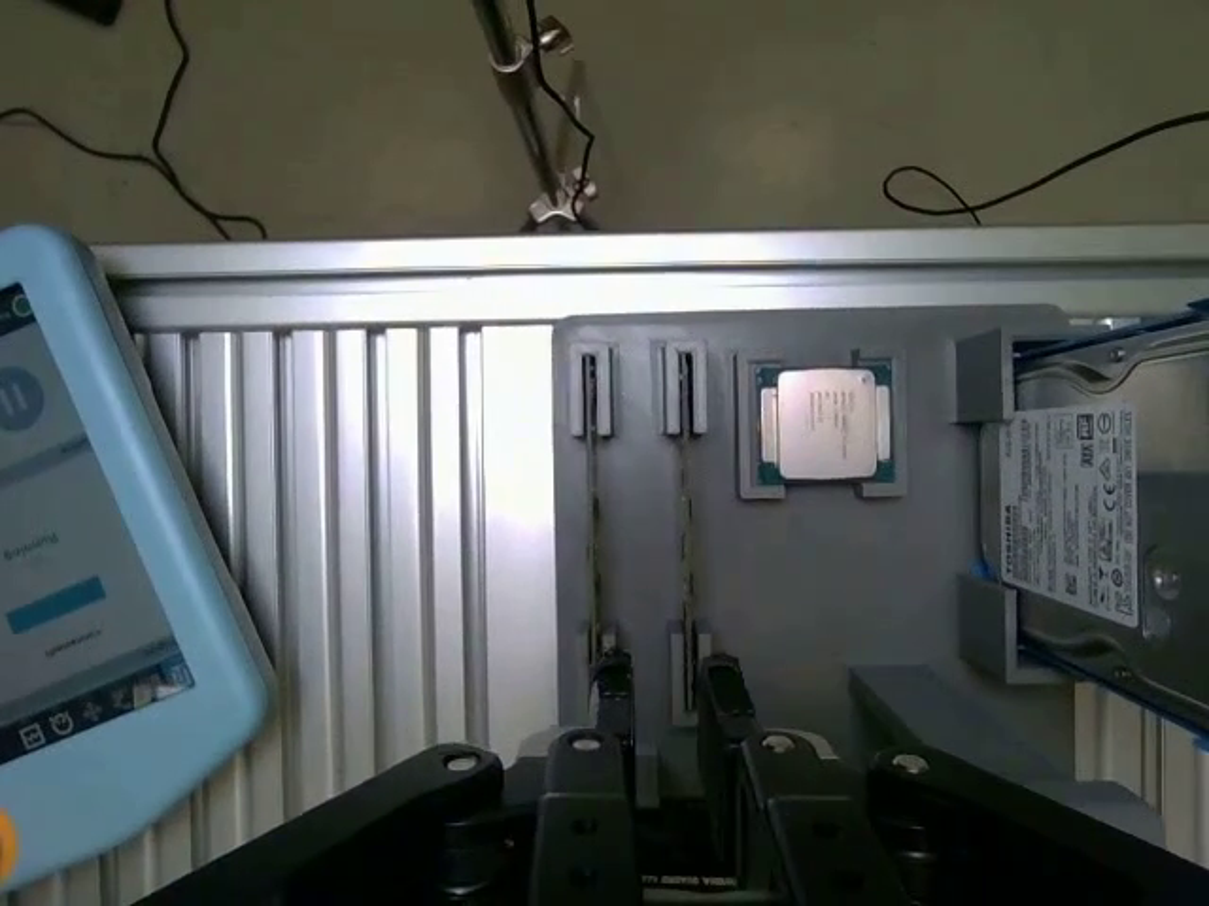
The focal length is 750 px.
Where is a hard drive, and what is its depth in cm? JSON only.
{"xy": [1098, 467], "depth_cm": 21.3}
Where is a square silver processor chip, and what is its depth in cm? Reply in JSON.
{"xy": [824, 404], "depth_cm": 28.1}
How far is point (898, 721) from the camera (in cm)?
24.1
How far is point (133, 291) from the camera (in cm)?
31.1
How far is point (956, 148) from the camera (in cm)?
116.9
